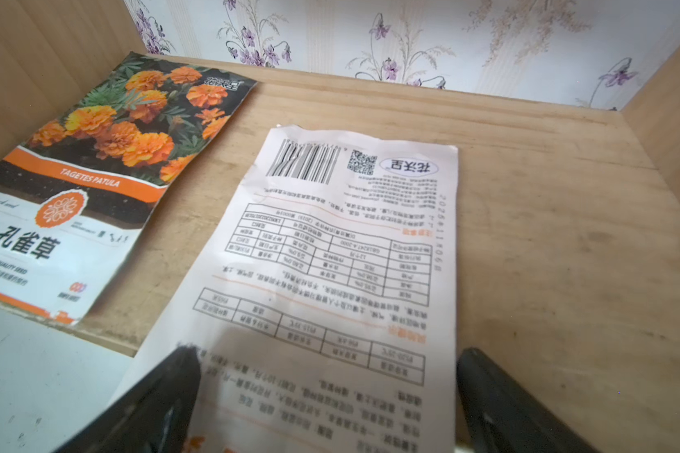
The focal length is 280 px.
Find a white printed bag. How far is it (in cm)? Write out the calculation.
Pixel: (334, 259)
Opposite edges: (177, 288), (456, 291)
Apparent size = √((456 − 177)² + (291 − 288)²) = 279 px
Actual size ≈ 11.5 cm
Depth = focal length × actual size / apparent size = 280 × 11.5 / 279 = 11.5 cm
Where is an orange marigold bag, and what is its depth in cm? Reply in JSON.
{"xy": [96, 165], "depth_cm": 15.9}
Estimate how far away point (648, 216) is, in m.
0.135
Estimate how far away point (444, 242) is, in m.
0.125
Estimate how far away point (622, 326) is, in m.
0.106
